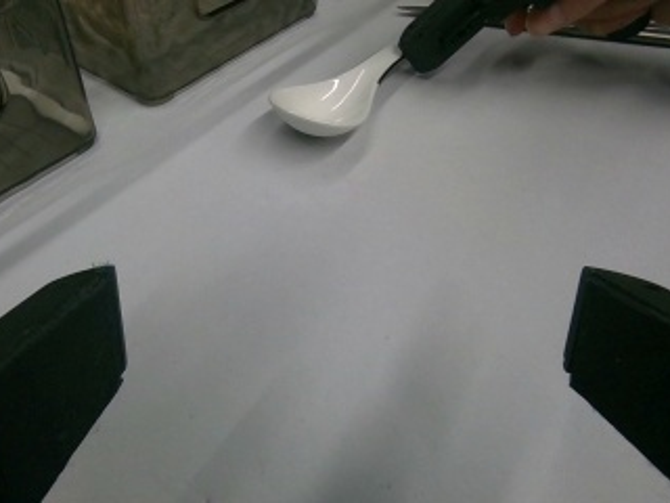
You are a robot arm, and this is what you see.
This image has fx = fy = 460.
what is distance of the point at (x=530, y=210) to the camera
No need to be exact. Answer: around 21 centimetres
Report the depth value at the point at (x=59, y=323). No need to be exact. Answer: around 6 centimetres
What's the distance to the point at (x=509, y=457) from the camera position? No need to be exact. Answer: around 14 centimetres
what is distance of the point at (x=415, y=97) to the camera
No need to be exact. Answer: around 26 centimetres
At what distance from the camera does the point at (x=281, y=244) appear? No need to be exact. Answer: around 18 centimetres
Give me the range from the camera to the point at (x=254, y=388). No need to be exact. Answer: around 14 centimetres
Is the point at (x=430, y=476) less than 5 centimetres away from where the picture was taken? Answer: no
